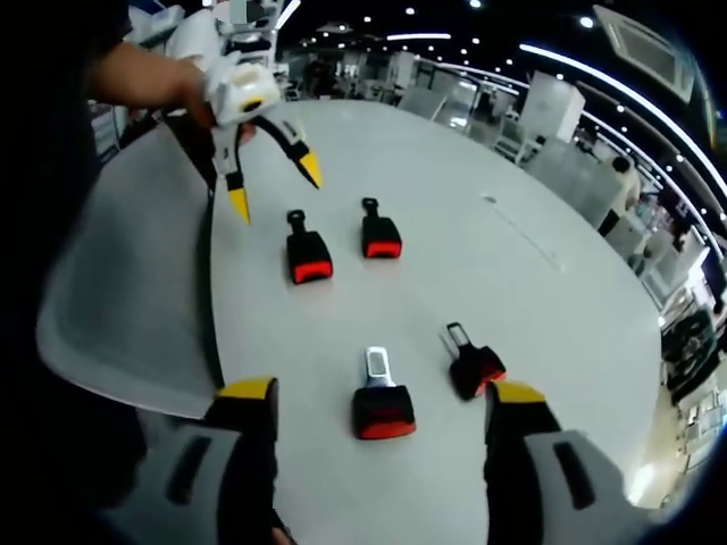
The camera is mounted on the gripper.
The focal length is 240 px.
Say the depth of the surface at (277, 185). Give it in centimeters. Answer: 43.3 centimeters
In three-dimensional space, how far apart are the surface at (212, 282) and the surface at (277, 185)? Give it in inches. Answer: 10.1 inches
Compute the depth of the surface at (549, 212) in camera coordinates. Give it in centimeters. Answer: 60.3 centimeters
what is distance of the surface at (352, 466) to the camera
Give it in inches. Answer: 6.3 inches
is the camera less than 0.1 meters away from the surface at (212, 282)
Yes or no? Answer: No
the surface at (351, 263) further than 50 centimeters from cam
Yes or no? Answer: No
